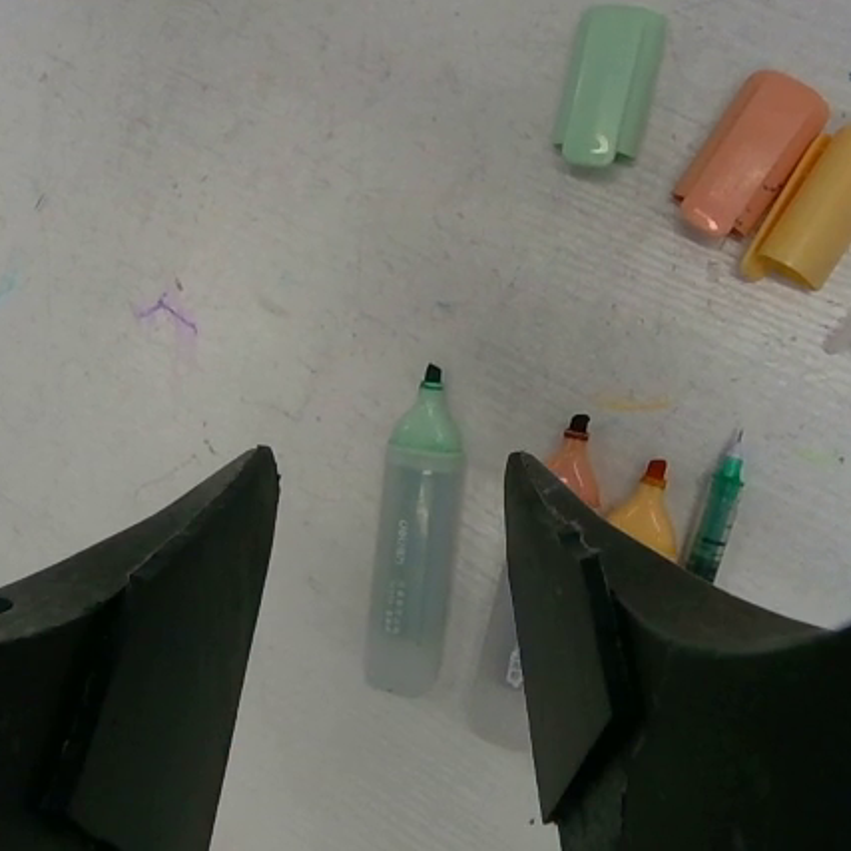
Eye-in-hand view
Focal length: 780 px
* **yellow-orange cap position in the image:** (x=820, y=204)
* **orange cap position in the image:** (x=750, y=154)
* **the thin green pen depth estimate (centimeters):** 21.8
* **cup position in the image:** Cup not visible.
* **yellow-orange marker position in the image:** (x=648, y=509)
